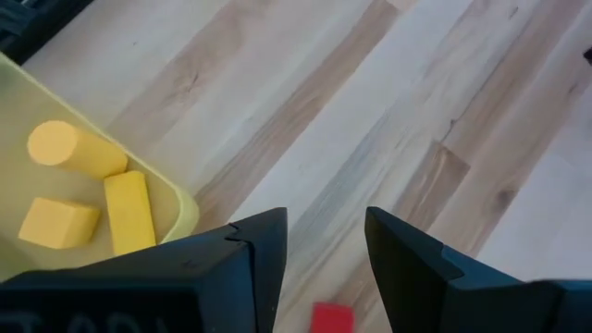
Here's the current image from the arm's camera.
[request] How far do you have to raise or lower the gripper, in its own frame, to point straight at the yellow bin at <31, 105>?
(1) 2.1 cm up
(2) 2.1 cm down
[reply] 1
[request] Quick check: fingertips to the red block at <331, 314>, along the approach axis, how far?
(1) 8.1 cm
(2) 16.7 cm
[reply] 1
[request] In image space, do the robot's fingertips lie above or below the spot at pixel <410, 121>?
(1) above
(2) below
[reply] 2
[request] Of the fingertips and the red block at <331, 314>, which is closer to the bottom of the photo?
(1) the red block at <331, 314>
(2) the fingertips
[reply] 1
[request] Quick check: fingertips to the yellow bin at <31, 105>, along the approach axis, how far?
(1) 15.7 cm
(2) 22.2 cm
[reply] 1
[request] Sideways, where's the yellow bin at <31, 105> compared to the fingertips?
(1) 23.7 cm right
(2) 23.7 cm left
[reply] 2
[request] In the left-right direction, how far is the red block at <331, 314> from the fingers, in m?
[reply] 0.015 m right
